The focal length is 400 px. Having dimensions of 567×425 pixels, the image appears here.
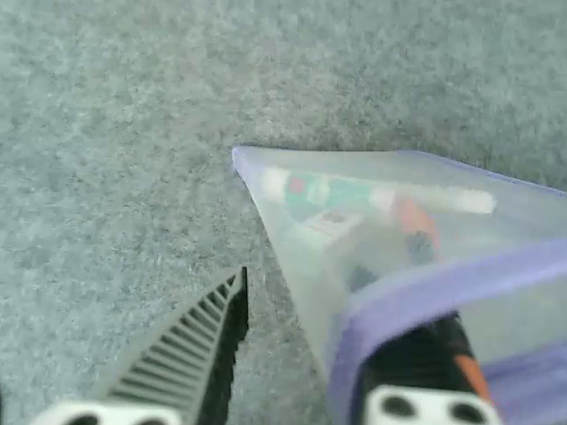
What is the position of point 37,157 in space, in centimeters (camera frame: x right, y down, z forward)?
(-15.9, -3.6, 26.1)

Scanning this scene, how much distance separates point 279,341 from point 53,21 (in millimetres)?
263

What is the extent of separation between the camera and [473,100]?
0.309 m

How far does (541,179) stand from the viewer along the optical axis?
315 mm

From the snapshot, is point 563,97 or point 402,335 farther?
point 563,97

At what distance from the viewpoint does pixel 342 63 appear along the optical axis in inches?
11.61

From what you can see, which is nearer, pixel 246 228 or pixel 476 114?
pixel 246 228

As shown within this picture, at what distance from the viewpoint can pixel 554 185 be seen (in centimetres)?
31.5

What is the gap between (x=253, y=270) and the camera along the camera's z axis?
280 millimetres

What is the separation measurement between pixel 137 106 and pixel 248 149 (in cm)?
7.9

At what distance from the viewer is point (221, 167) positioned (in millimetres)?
279

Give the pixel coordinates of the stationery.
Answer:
[373, 194]

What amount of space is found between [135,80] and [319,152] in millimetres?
134

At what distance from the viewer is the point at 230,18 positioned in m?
0.284

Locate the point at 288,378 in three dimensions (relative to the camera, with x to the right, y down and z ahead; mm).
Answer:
(4, 116, 282)

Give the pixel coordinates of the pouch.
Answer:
(292, 204)

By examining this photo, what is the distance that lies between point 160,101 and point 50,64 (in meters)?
0.073

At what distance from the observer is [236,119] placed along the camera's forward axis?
282mm

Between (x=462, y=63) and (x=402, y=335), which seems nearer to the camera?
(x=402, y=335)
